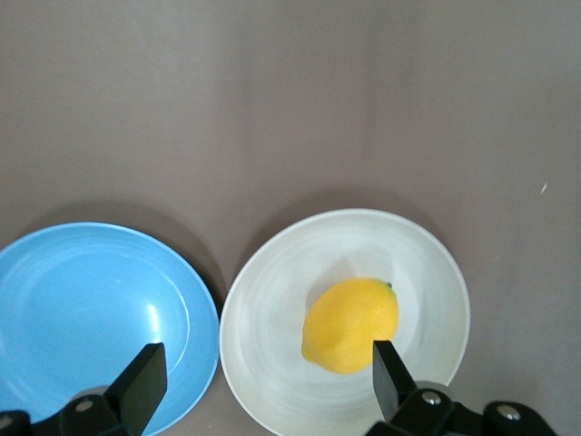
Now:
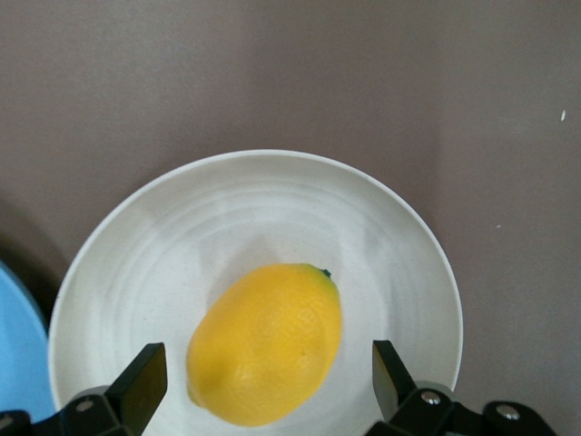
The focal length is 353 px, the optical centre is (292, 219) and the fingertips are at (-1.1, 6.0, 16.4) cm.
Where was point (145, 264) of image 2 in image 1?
[271, 273]
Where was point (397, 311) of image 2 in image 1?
[426, 309]
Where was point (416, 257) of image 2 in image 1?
[442, 276]
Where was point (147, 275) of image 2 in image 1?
[271, 280]
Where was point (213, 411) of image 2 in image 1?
[321, 365]
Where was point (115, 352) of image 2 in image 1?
[247, 327]
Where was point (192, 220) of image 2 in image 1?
[302, 246]
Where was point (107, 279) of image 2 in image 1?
[248, 281]
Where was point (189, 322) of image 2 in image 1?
[294, 310]
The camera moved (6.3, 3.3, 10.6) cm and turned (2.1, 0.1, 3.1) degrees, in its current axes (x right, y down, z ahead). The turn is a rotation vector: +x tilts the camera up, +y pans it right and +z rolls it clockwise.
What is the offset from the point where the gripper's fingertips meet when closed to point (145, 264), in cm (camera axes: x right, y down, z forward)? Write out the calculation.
Same point in image 1: (271, 273)
Lens distortion: small
Corrected for the turn = (271, 273) rotated by (-2.1, -0.1, -3.1) degrees = (274, 287)
Shift in x = 274 - 145 = 129 px
Pixels from centre = 274 - 292 = -18 px
Depth = (focal length * move right - pixels from centre * move ahead) / shift = (353 * 6.3 - (-18) * 10.6) / 129 = (2223.9 - (-190.8)) / 129 = 2414.7 / 129 = 18.7 cm
Right of the camera = (x - centre x) * depth / focal length = (145 - 292) * 18.7 / 353 = -7.8 cm
Down from the camera = (y - centre y) * depth / focal length = (264 - 219) * 18.7 / 353 = 2.4 cm
Offset = (right, down, depth) - fingertips = (-7.8, 2.4, 18.7) - (-1.1, 6.0, 16.4) = (-6.7, -3.6, 2.3) cm
Is that point where the fingertips would close? no
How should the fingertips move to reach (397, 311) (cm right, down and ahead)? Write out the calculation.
Same point in image 1: (426, 309)
Lens distortion: small
Corrected for the turn = (426, 309) rotated by (-2.1, -0.1, -3.1) degrees = (432, 315)
Shift in x = 432 - 397 = 35 px
Pixels from centre = 432 - 292 = 140 px
Depth = (focal length * move right - pixels from centre * move ahead) / shift = (353 * 6.3 - 140 * 10.6) / 35 = (2223.9 - 1484) / 35 = 739.9 / 35 = 21.1 cm
Right of the camera = (x - centre x) * depth / focal length = (397 - 292) * 21.1 / 353 = 6.3 cm
Down from the camera = (y - centre y) * depth / focal length = (311 - 219) * 21.1 / 353 = 5.5 cm
Offset = (right, down, depth) - fingertips = (6.3, 5.5, 21.1) - (-1.1, 6.0, 16.4) = (7.4, -0.5, 4.7) cm
Is that point where the fingertips would close? no
